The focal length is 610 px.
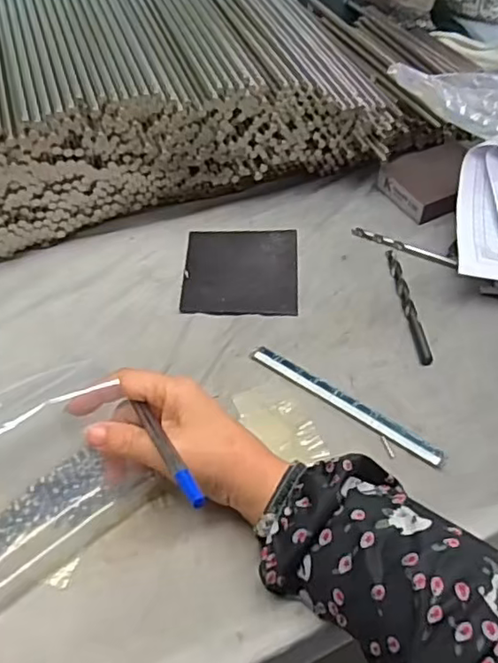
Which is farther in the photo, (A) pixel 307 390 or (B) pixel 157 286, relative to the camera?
(B) pixel 157 286

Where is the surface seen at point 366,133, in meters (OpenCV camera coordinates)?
(0.111, -0.188, 0.566)

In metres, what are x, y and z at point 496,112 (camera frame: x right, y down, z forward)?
(0.205, -0.182, 0.492)

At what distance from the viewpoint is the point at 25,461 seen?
41.6cm

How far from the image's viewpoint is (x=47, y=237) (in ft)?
1.81

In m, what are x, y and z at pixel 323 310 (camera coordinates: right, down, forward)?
(0.062, -0.018, 0.507)

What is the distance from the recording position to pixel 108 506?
403 millimetres

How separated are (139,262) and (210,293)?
76 mm

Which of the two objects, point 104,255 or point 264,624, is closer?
point 264,624

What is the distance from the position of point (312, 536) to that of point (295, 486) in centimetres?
3.0

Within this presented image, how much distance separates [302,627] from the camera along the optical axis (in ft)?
1.16

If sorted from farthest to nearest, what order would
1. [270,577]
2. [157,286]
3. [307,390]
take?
[157,286] → [307,390] → [270,577]

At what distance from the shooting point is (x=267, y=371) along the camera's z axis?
46.8 centimetres

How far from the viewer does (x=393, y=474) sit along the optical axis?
0.41 meters

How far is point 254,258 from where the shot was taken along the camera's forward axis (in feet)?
1.79

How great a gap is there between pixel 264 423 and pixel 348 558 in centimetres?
13.1

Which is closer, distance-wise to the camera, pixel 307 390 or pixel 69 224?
pixel 307 390

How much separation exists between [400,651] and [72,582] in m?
0.19

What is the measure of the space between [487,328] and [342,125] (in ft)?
0.73

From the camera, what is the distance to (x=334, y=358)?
476 millimetres

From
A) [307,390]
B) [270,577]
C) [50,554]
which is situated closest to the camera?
[270,577]

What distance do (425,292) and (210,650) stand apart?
0.32m

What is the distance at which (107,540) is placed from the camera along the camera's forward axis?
391 millimetres
